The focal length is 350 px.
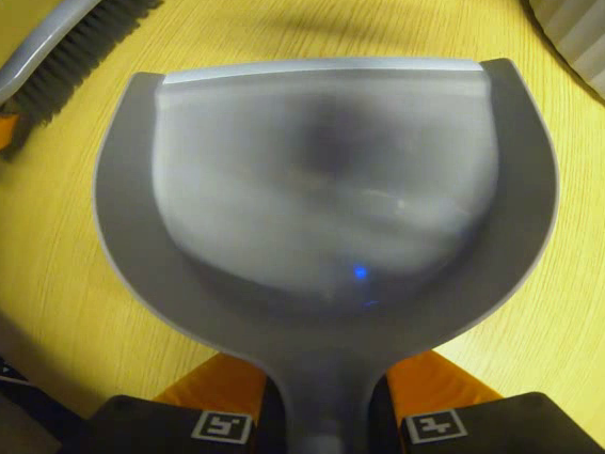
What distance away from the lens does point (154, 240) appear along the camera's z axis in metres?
0.150

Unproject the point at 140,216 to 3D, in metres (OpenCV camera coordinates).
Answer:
(-0.077, -0.004, 0.150)

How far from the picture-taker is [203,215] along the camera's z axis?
16.4 centimetres

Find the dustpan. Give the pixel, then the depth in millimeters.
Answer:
(324, 183), 161 millimeters

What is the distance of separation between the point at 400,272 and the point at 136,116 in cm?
15.8

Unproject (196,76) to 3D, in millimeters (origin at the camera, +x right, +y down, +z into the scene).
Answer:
(-58, -89, 160)

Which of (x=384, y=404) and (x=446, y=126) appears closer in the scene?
(x=384, y=404)

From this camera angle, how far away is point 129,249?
0.435 feet

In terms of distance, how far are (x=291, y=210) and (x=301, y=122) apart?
50mm

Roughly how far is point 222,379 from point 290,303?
0.058m

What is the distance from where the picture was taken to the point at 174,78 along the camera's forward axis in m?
0.162

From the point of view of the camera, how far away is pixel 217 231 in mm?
163

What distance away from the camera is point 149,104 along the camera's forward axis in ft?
0.527

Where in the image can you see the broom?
[67,40]

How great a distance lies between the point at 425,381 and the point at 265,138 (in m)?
0.139

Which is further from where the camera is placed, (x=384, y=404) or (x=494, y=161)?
(x=494, y=161)

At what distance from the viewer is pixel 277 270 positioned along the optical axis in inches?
6.27

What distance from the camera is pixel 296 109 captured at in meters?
0.159

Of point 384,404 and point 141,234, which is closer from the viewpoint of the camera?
point 384,404
